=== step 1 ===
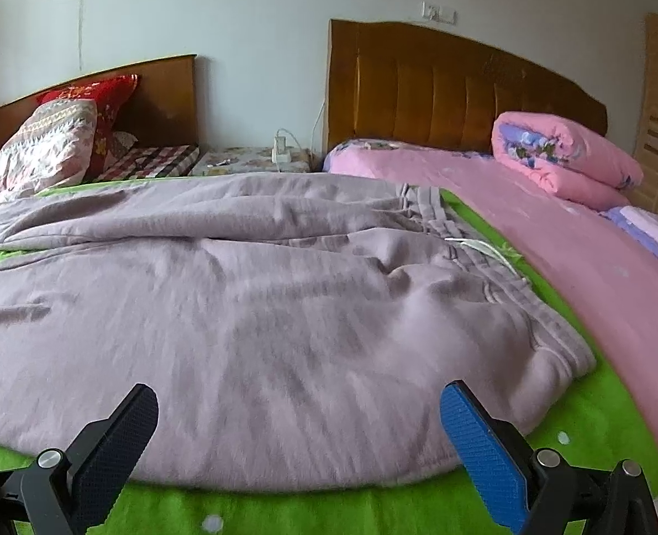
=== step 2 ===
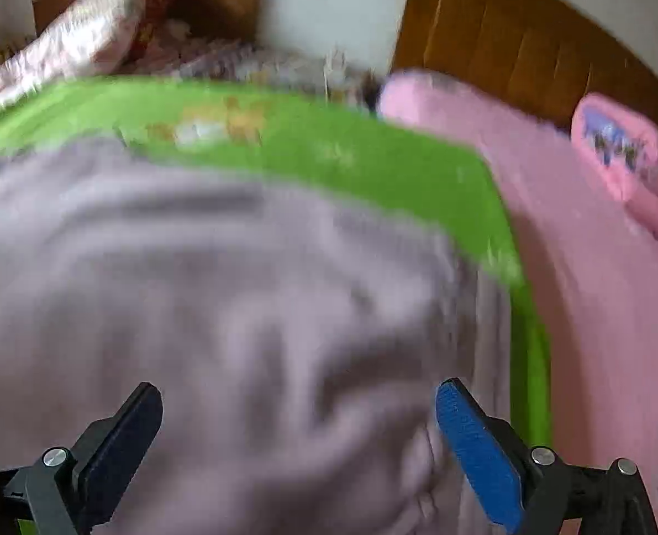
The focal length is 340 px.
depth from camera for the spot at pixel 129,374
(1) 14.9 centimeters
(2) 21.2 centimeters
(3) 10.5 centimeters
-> 1
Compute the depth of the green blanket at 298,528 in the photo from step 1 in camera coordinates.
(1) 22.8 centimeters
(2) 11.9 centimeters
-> 2
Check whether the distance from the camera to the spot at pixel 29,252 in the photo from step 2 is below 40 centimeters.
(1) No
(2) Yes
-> 2
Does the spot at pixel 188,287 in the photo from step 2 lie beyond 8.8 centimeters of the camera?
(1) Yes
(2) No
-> 1
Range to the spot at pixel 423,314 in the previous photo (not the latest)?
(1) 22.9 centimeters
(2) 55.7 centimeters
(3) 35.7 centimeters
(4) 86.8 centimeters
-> 1
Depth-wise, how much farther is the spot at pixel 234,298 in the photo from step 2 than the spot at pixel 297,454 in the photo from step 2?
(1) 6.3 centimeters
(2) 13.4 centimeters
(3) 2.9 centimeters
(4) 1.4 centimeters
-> 1
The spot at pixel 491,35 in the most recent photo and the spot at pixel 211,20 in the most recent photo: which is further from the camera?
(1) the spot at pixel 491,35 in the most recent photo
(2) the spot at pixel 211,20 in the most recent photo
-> 2
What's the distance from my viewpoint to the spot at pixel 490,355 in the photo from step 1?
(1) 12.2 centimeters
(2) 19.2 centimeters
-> 2
